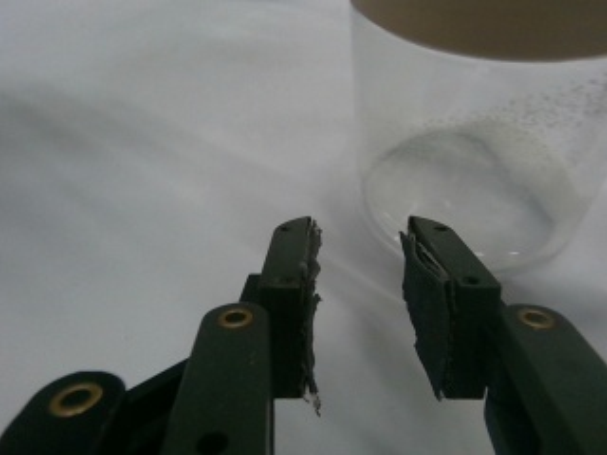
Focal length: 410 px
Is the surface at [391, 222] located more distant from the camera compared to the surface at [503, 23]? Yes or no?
Yes.
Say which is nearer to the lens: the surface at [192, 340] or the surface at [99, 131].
The surface at [192, 340].
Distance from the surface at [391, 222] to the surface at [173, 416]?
Roughly 113 millimetres.
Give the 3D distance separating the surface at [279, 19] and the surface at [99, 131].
Roughly 137 millimetres.
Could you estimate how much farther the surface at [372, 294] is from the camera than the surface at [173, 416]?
Roughly 83 millimetres.
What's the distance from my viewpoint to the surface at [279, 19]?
Roughly 271 millimetres.
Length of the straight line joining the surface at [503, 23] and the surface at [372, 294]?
Roughly 88 millimetres.
